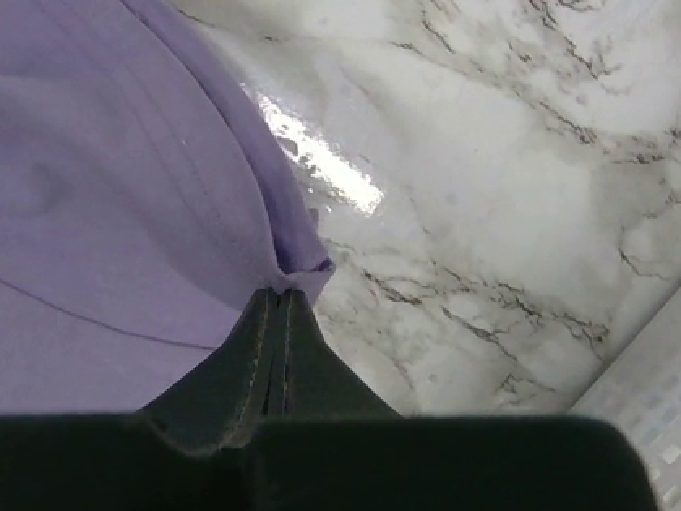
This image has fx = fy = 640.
> camera to the spot at <552, 214> distance pls
282 mm
> Roughly how far is the spot at <65, 223> from the spot at <385, 279> in the actual scene?
130 mm
> Is the spot at <560, 297> nearer to the point the photo was taken from than the spot at <46, 77>? True or false?
false
> Find the depth of the spot at <209, 86>.
220 mm
> What's the distance to the spot at <385, 279> from the camera position?
274 mm
> How far away does the spot at <461, 455> sit from the point where this was shot?
33 mm
> How far from the camera would you say the spot at <65, 223> is?
227 mm
